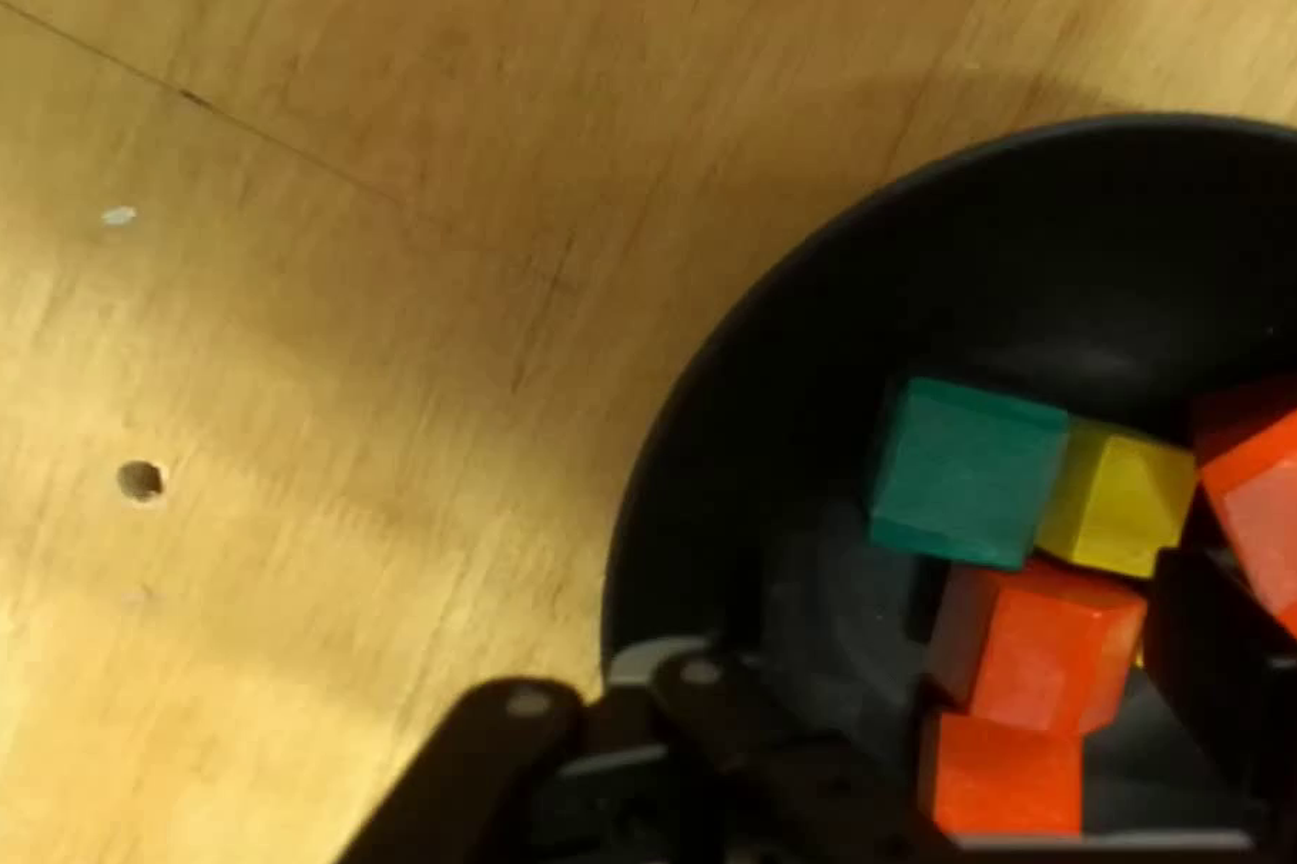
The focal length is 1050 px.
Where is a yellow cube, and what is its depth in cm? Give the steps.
Location: (1120, 496)
Edge pixels: (1099, 568), (1139, 436)
Size in pixels = sqrt((1139 - 1099)^2 + (568 - 436)^2) = 138 px
Physical size: about 2.6 cm
Distance = focal length * physical size / size in pixels = 1050 * 2.6 / 138 = 19.8 cm
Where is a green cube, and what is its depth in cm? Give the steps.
Location: (969, 461)
Edge pixels: (881, 456), (1048, 494)
Size in pixels = sqrt((1048 - 881)^2 + (494 - 456)^2) = 171 px
Physical size: about 3.3 cm
Distance = focal length * physical size / size in pixels = 1050 * 3.3 / 171 = 20.3 cm
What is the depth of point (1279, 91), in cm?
21.1
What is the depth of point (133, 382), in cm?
22.2
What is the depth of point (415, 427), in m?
0.225
